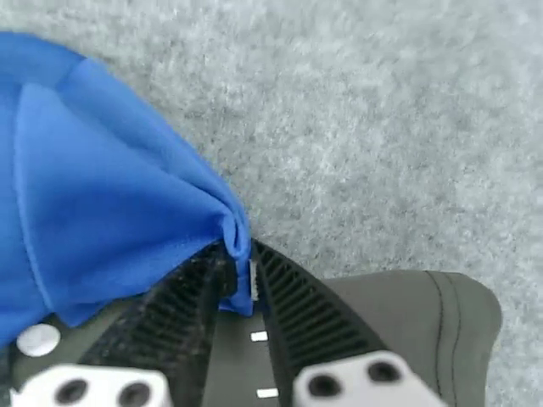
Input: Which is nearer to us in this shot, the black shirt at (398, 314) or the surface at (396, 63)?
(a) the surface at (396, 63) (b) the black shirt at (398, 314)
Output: (b) the black shirt at (398, 314)
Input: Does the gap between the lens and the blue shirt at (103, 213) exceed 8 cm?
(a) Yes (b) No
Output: (a) Yes
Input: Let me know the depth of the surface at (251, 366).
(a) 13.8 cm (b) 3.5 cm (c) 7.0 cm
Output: (a) 13.8 cm
